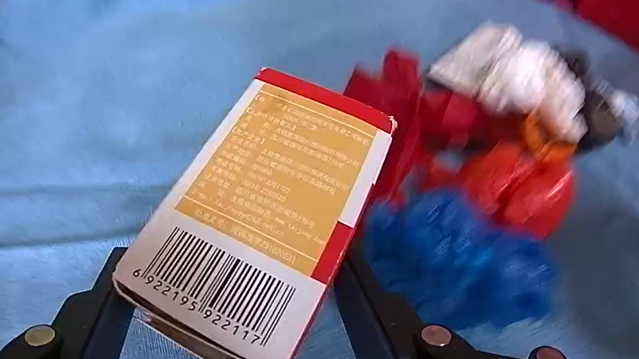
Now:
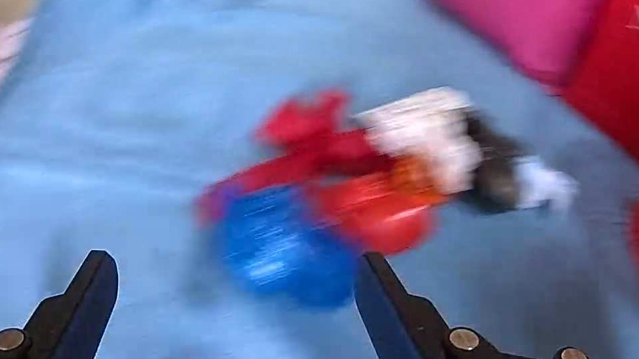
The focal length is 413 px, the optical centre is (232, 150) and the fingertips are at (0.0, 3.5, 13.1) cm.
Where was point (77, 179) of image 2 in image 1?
[102, 244]
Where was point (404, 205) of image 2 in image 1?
[558, 171]
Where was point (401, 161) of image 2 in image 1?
[528, 117]
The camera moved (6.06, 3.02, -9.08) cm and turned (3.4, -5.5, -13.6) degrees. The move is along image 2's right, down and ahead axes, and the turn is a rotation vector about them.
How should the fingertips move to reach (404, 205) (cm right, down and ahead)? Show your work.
Same point in image 1: (558, 171)
Lens distortion: too large to triangulate
Depth: about 25.2 cm
Right of the camera: about 11.3 cm
Down from the camera: about 3.6 cm
From the fingertips = (right, down, depth) - fingertips = (11.3, 3.6, 25.2) - (0.0, 3.5, 13.1) = (11.3, 0.1, 12.1) cm
Is that point where the fingertips would close? no
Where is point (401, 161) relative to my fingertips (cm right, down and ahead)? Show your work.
Same point in image 1: (528, 117)
Lens distortion: too large to triangulate
Depth: about 28.6 cm
Right of the camera: about 12.5 cm
Down from the camera: about 0.8 cm
From the fingertips = (right, down, depth) - fingertips = (12.5, 0.8, 28.6) - (0.0, 3.5, 13.1) = (12.5, -2.7, 15.5) cm
Is that point where the fingertips would close? no
